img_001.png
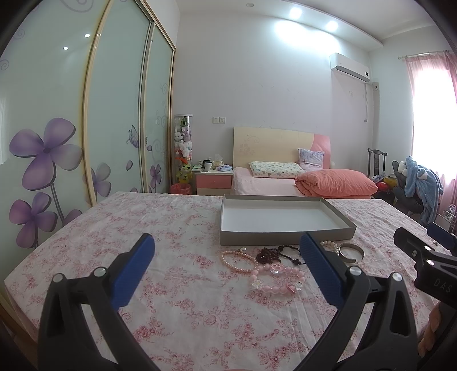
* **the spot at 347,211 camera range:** 0.48 m
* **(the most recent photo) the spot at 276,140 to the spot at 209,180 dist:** 1.06 m
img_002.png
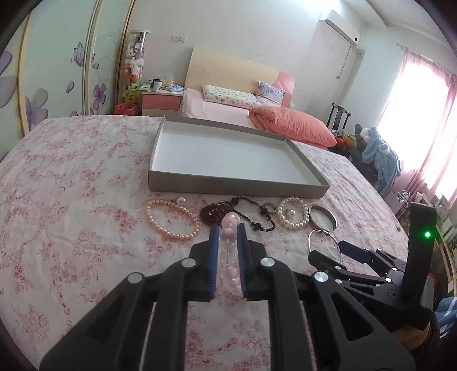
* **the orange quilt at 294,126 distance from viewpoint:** 1.20 m
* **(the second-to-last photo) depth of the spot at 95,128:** 0.81 m
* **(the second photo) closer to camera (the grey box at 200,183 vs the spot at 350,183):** the grey box at 200,183
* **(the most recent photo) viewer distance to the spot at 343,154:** 2.04 m
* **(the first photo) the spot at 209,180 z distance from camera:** 2.11 m
